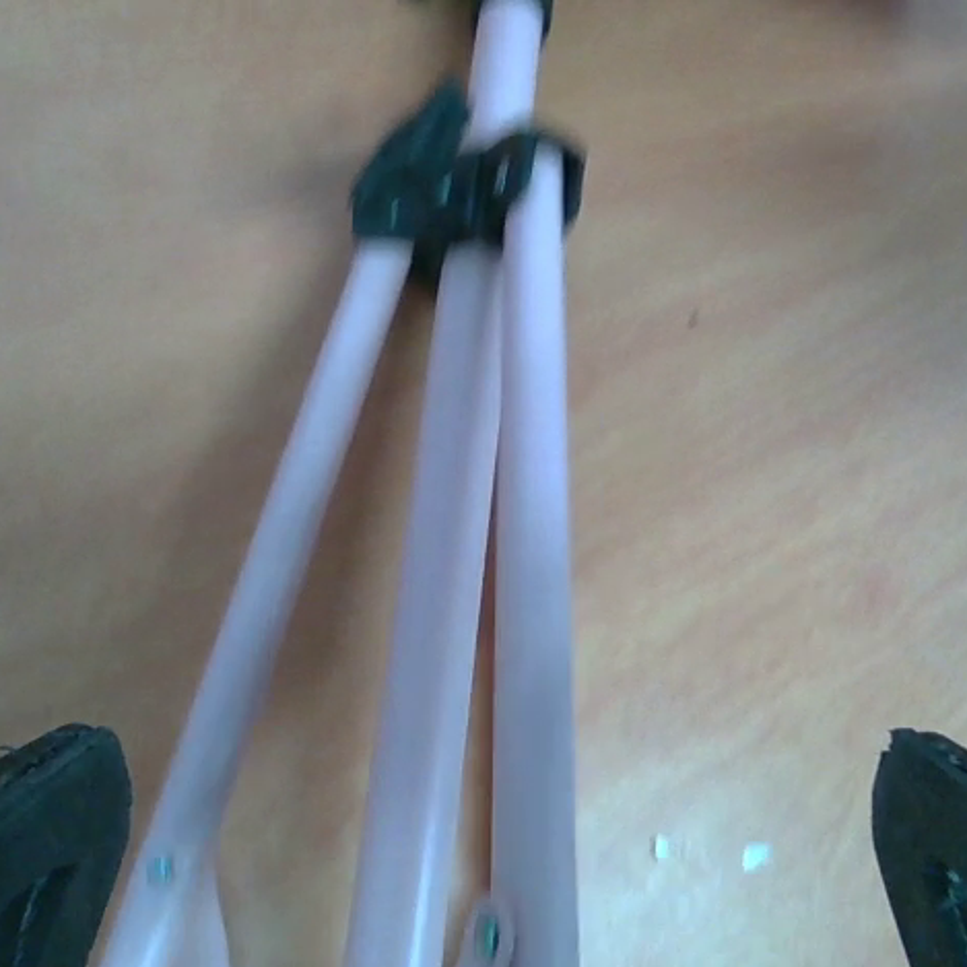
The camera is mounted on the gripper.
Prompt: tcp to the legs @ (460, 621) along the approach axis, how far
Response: approx. 6.5cm

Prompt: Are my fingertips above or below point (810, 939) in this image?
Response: above

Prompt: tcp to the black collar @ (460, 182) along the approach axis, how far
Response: approx. 12.5cm

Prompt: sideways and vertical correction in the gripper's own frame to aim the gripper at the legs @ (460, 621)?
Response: 0.9cm to the left, 2.4cm down

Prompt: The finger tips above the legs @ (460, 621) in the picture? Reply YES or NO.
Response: NO

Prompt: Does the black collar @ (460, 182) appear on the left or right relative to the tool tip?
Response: left

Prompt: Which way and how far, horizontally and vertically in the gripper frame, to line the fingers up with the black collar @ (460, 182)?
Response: 1.0cm to the left, 5.5cm up

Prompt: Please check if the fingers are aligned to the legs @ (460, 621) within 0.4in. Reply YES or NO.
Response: NO

